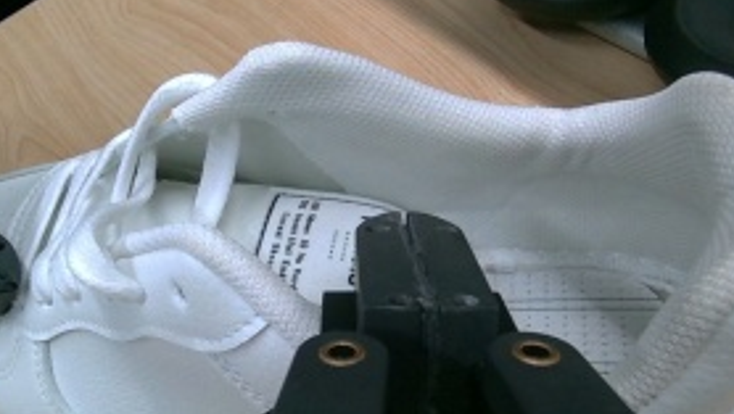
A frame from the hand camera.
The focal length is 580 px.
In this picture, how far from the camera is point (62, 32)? 37.0 centimetres
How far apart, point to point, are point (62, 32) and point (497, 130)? 35.2 centimetres
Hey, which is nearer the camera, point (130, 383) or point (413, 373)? Point (413, 373)
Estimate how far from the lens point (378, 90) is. 11.5 centimetres
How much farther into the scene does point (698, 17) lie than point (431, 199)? 2.8 centimetres
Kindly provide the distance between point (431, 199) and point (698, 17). 11.1 centimetres
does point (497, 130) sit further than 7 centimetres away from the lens Yep
